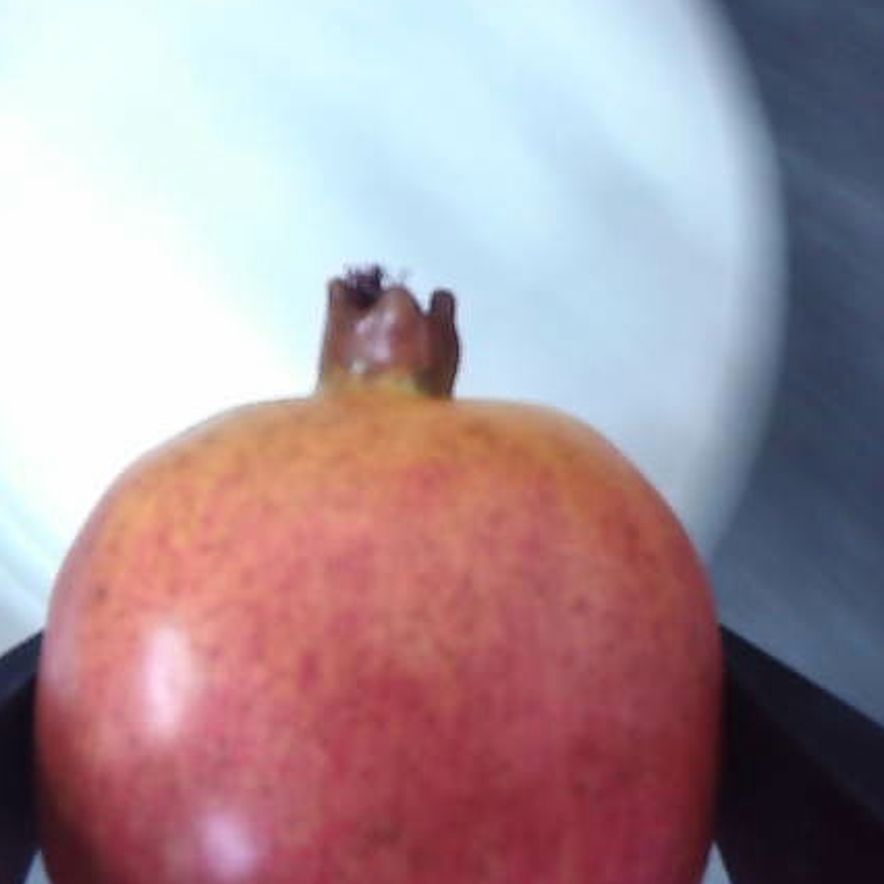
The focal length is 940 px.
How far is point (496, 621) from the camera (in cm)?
7.6
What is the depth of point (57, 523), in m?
0.22
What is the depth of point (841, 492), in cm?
18.6
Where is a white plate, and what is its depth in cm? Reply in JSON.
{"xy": [88, 158], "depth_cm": 21.1}
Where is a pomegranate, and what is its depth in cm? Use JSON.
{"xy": [382, 667], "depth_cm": 7.4}
